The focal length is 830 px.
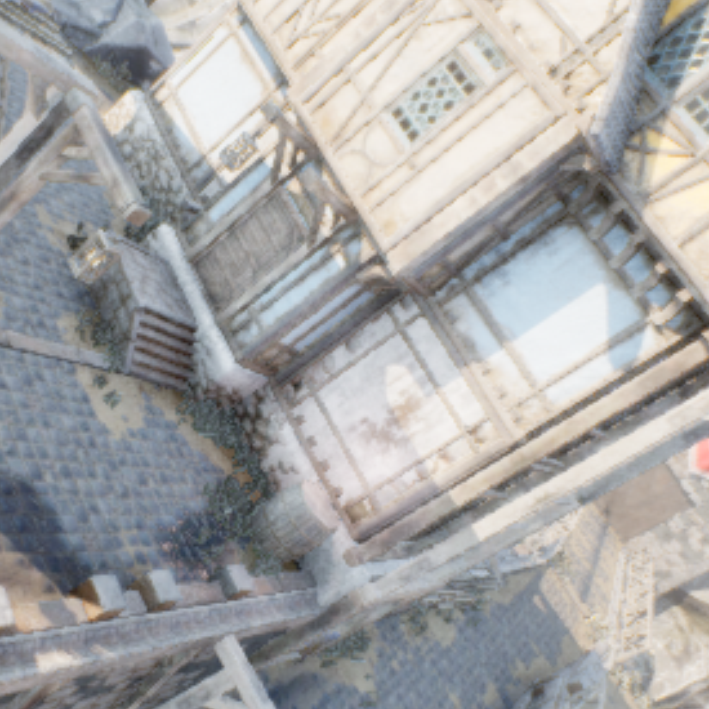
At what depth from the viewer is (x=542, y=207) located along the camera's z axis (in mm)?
12863

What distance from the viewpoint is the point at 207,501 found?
12.1 metres

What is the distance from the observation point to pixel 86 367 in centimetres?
1151

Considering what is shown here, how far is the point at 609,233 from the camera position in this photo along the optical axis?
12.6 m

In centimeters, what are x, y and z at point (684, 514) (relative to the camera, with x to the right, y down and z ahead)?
(1619, 831, 4401)

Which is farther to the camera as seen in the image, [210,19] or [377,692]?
[210,19]

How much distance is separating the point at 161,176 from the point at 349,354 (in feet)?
21.3

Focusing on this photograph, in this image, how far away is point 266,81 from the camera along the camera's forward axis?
16837 millimetres

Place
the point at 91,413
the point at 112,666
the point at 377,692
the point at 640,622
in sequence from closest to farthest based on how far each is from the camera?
the point at 112,666 < the point at 91,413 < the point at 377,692 < the point at 640,622

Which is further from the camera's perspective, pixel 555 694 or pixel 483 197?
pixel 555 694

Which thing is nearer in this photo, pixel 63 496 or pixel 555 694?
pixel 63 496

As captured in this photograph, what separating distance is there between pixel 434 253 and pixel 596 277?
2281 millimetres

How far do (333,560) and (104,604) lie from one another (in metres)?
5.44

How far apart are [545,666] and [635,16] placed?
1824 cm

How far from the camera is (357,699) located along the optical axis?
662 inches

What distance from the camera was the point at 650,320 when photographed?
12.1m

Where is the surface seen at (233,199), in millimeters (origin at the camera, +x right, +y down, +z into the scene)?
(-2211, -2636, 14500)

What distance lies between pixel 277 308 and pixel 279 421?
193 centimetres

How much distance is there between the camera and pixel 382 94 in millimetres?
13367

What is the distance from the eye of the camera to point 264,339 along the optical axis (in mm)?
13454

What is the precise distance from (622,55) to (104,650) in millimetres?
9402

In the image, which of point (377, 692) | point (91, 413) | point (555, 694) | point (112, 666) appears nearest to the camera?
point (112, 666)

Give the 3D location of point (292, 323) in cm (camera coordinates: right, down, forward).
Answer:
(-109, -45, 1339)
